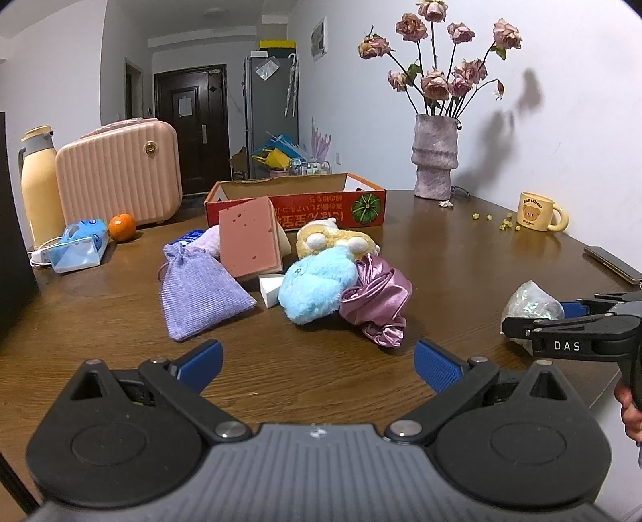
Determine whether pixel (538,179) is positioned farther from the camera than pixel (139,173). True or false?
True.
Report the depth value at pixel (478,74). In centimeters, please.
About 55.9 centimeters.
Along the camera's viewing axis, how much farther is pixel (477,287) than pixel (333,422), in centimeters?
About 16.6 centimeters.
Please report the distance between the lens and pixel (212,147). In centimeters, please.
About 436.6 centimeters.
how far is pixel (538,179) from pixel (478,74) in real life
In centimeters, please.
About 32.2 centimeters.
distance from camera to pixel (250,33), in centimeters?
About 346.8 centimeters.
